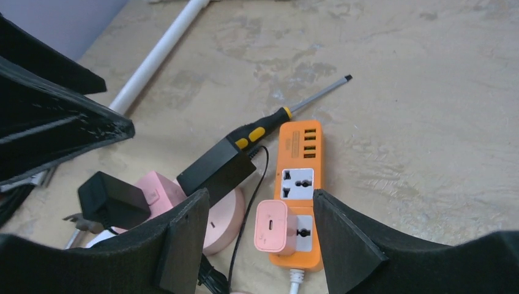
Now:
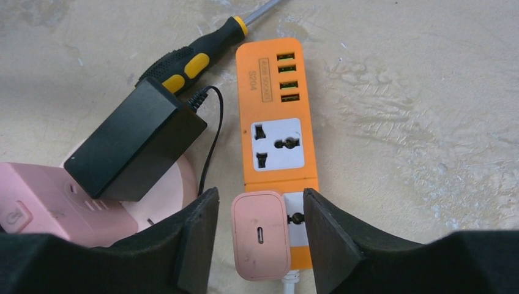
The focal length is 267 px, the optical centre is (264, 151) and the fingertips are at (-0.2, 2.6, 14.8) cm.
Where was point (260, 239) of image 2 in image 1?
[270, 227]
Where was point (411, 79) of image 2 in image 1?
[404, 151]
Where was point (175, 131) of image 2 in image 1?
[235, 167]
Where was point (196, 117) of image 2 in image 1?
[249, 161]
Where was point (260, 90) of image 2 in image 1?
[291, 150]
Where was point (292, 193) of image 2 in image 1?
[302, 215]
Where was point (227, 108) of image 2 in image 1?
[272, 161]
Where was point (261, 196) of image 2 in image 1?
[275, 202]
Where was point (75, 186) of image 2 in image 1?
[178, 191]
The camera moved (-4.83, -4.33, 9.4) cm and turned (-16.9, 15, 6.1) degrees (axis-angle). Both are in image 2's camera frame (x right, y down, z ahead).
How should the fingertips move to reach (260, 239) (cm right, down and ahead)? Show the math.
Match in image 1: (270, 227)
Lens distortion: small
Without the rotation = (270, 227) rotated by (16.9, -15, -6.1) degrees = (203, 150)
Parallax in y = 150 - 239 = -89 px
Pixels from centre = 150 - 151 = -1 px
Depth = (focal length * move down - pixels from centre * move ahead) / parallax = (267 * (-4.33) - (-1) * 9.4) / (-89) = (-1156.11 - (-9.4)) / (-89) = -1146.71 / (-89) = 12.9 cm
Right of the camera = (x - centre x) * depth / focal length = (260 - 264) * 12.9 / 267 = -0.2 cm
Down from the camera = (y - centre y) * depth / focal length = (239 - 151) * 12.9 / 267 = 4.3 cm
From the fingertips = (right, down, depth) - fingertips = (-0.2, 4.3, 12.9) - (-0.2, 2.6, 14.8) = (0.0, 1.7, -1.9) cm
Between the fingers? maybe
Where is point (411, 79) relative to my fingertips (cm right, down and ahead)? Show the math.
Match in image 1: (404, 151)
Lens distortion: small
Without the rotation = (404, 151) rotated by (16.9, -15, -6.1) degrees = (323, 63)
Parallax in x = 323 - 411 = -88 px
Pixels from centre = 323 - 264 = 59 px
Depth = (focal length * move right - pixels from centre * move ahead) / parallax = (267 * (-4.83) - 59 * 9.4) / (-88) = (-1289.61 - 554.6) / (-88) = -1844.21 / (-88) = 21.0 cm
Right of the camera = (x - centre x) * depth / focal length = (411 - 264) * 21.0 / 267 = 11.6 cm
Down from the camera = (y - centre y) * depth / focal length = (79 - 151) * 21.0 / 267 = -5.7 cm
From the fingertips = (right, down, depth) - fingertips = (11.6, -5.7, 21.0) - (-0.2, 2.6, 14.8) = (11.8, -8.3, 6.2) cm
Between the fingers? no
